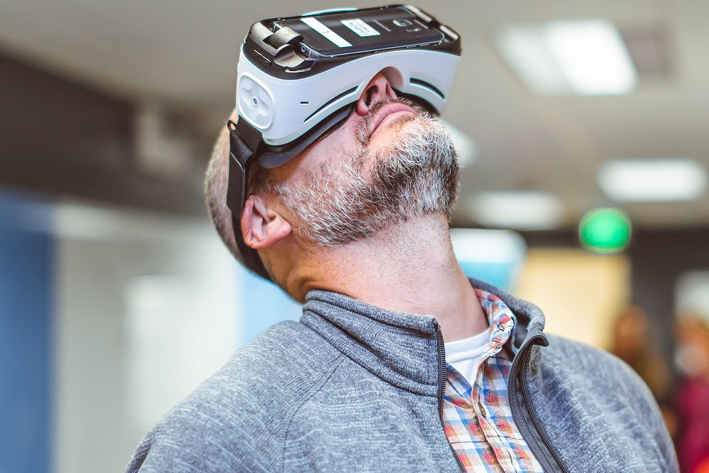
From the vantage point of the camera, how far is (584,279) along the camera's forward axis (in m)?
7.96

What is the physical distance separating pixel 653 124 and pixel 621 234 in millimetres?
3341

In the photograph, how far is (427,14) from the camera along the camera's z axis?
3.38 ft

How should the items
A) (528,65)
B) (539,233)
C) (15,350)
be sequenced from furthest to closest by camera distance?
(539,233)
(528,65)
(15,350)

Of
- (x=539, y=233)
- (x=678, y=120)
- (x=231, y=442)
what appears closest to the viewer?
(x=231, y=442)

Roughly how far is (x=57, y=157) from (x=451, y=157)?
1.73 metres

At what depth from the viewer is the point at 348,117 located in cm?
94

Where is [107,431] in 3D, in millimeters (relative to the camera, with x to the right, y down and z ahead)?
(-907, 715, 2371)

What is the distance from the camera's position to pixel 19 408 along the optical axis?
6.21 feet

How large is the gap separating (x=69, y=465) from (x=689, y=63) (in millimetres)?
2808

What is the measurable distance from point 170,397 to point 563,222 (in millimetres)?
5861

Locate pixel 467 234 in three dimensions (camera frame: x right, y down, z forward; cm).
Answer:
(113, -2, 645)

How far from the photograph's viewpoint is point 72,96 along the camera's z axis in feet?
7.72

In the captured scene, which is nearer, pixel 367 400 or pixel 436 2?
pixel 367 400

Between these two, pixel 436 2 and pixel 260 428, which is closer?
pixel 260 428

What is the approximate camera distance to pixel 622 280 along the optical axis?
7.89 meters

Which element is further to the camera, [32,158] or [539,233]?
[539,233]

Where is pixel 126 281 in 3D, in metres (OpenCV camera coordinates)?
(-0.91, 0.18, 2.56)

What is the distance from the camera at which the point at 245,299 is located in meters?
3.60

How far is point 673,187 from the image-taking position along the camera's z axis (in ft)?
17.9

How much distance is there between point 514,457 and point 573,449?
0.09m

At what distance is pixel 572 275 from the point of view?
26.3 feet

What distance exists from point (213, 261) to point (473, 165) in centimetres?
211
